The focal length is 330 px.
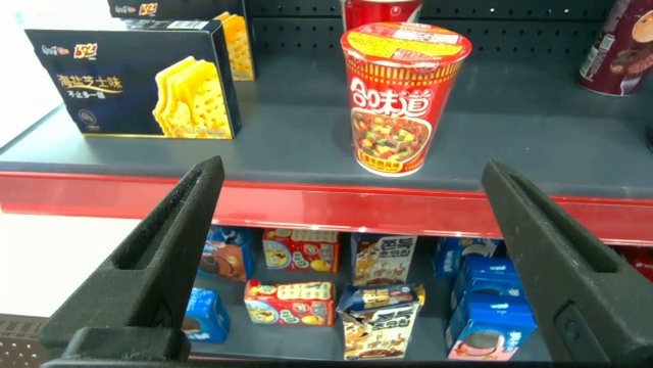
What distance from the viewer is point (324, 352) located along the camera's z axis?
556mm

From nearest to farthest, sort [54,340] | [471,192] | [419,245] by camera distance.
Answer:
1. [54,340]
2. [471,192]
3. [419,245]

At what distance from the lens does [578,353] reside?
3.01 inches

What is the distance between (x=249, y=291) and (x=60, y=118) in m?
0.356

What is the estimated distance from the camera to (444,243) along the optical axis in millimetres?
625

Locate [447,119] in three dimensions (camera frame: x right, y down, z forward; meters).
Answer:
(0.131, -0.075, 0.360)

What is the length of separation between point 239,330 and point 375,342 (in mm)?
237

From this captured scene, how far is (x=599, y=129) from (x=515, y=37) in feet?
0.640

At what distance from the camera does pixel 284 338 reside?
569 mm

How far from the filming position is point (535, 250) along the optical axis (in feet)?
0.307

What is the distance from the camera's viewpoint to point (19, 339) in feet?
0.784

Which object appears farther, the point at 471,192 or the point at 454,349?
the point at 454,349

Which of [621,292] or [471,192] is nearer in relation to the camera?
[621,292]

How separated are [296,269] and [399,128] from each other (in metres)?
0.473

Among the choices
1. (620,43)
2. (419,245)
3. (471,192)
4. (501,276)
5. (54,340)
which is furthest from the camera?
(419,245)

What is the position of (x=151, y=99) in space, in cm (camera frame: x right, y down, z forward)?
(-15.9, -8.0, 30.2)

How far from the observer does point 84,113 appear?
0.315 meters

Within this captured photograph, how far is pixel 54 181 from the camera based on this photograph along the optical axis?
29.4cm

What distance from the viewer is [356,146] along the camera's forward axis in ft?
0.960

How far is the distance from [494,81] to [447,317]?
41.1 cm

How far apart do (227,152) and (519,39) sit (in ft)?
1.436

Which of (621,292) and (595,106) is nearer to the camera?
(621,292)

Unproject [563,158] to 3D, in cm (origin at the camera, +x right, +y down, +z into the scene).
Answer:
(22.0, -2.7, 30.7)
